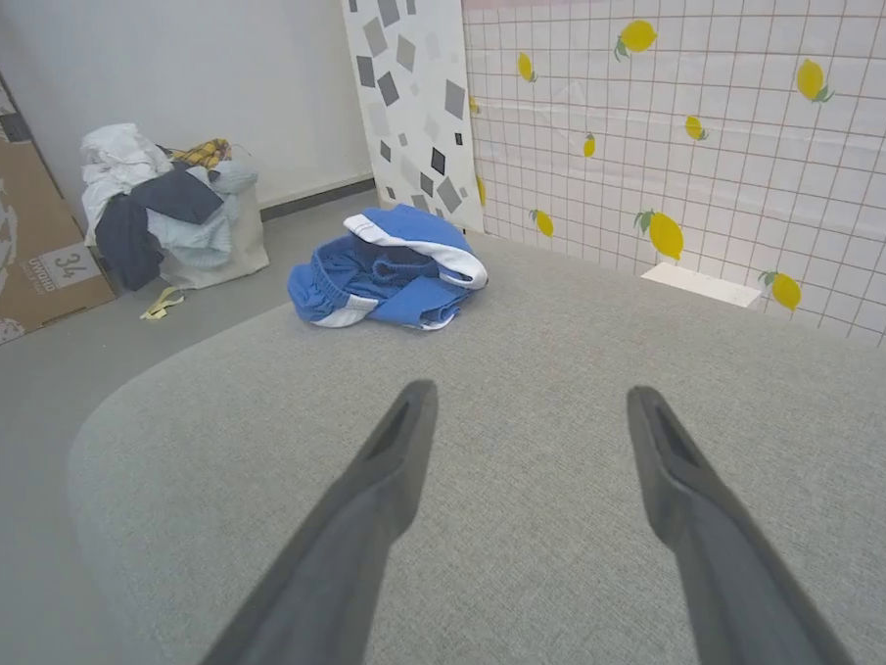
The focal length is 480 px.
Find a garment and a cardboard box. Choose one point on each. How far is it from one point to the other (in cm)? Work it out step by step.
Garment: pixel (394, 272), depth ≈ 48.6 cm
Cardboard box: pixel (2, 275), depth ≈ 122.6 cm
Gap across the image ≈ 125.3 cm
Depth gap = 122.6 - 48.6 = 74.0 cm
Straight-line distance = √(gap across the image² + depth gap²) = √(125.3² + 74.0²) = 145.5 cm
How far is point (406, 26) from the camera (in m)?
1.238
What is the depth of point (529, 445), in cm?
31.3
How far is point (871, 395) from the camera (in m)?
0.339
